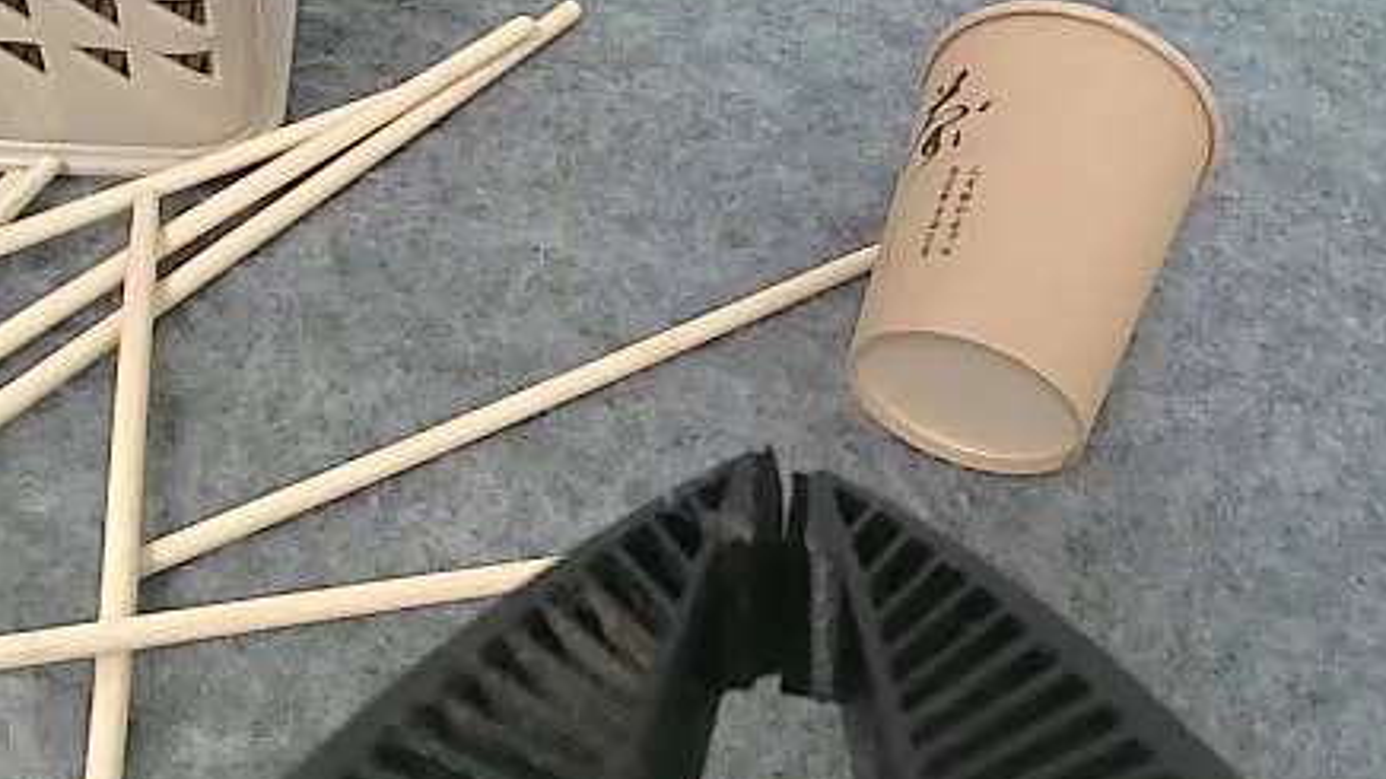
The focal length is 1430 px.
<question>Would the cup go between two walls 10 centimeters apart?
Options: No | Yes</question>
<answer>Yes</answer>
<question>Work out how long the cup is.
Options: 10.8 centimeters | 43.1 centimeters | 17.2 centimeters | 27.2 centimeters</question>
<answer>10.8 centimeters</answer>
